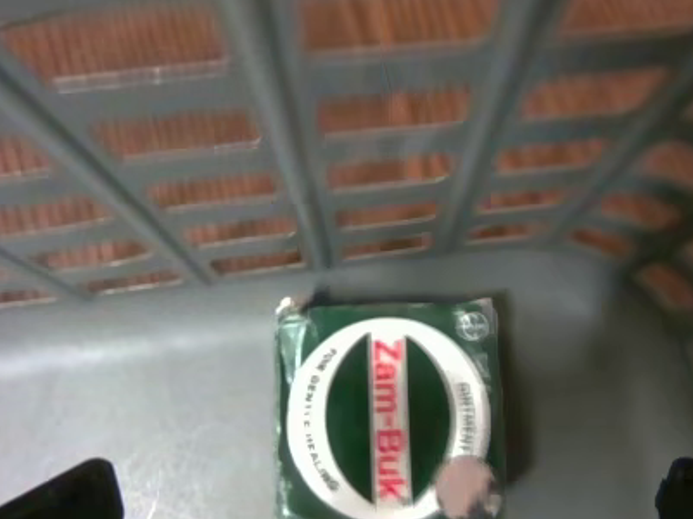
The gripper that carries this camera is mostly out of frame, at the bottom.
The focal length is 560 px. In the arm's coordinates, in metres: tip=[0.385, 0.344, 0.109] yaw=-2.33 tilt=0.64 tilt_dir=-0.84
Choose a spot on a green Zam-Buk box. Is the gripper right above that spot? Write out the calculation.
Green Zam-Buk box: pixel (389, 414)
Spot straight below the gripper: (368, 459)
Offset right in the picture ≈ 0.005 m
Offset up in the picture ≈ 0.012 m
Picture right, in the arm's axes = (cos(yaw), sin(yaw)) = (cos(-2.33), sin(-2.33)) = (-0.688, -0.725)
Picture up, in the arm's axes = (-sin(yaw), cos(yaw)) = (0.725, -0.688)
Move = offset right · picture right + offset up · picture up = 0.005 · (-0.688, -0.725) + 0.012 · (0.725, -0.688) = (0.005, -0.012) m
Target = tip + move = (0.385, 0.344) + (0.005, -0.012) = (0.390, 0.332) m
Distance to move = √(0.005² + (-0.012)²) = 0.013 m
Lined up (within 0.02 m)? 0.013 < 0.02, so yes
